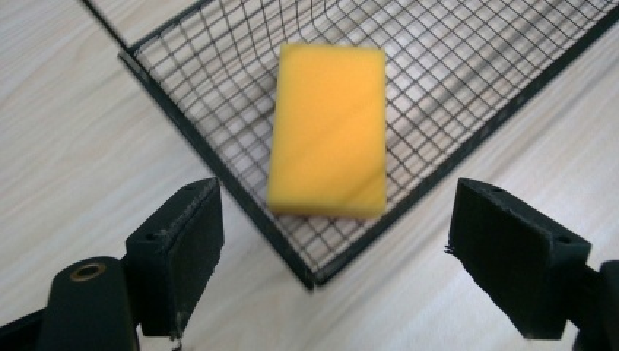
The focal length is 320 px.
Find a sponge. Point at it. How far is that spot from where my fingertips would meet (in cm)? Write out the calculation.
Where the fingertips would meet: pixel (336, 196), depth ≈ 11.4 cm
Sponge: pixel (329, 132), depth ≈ 18.9 cm
Forward = object depth − fingertip depth = 18.9 − 11.4 = 7.5 cm
Right of the fingertips ≈ 0.2 cm
Down from the fingertips ≈ -3.3 cm
Distance = √(forward² + right² + down²) = √(7.5² + 0.2² + (-3.3)²) = 8.2 cm
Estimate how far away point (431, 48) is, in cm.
24.3
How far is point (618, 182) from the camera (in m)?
0.217
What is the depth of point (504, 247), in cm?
7.6
